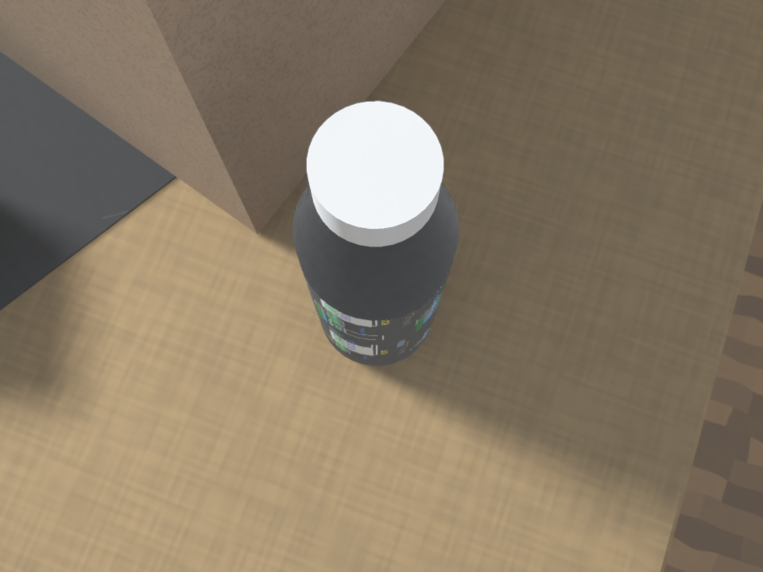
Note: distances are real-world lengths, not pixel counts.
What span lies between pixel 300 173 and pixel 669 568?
3.569 feet

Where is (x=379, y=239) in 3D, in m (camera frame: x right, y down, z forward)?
(0.000, -0.010, 0.177)

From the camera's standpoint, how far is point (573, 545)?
0.29 metres

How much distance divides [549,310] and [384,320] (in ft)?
0.36

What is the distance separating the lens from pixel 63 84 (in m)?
0.31

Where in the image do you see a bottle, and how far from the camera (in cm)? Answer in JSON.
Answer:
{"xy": [375, 231], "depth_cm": 17.2}

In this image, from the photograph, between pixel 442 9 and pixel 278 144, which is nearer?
pixel 278 144

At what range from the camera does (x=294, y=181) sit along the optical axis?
31.9cm

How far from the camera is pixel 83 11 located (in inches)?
8.03

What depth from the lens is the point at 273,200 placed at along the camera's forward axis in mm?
311

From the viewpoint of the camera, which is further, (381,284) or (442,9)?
(442,9)

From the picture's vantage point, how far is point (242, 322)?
312mm

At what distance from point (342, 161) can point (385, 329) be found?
7.6 centimetres

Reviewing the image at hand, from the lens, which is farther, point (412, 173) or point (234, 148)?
point (234, 148)

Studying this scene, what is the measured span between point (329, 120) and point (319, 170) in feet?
0.04

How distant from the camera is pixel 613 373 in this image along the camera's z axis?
1.009ft

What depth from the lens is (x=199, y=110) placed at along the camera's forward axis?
215mm

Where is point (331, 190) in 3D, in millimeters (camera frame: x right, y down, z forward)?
(-11, -21, 172)
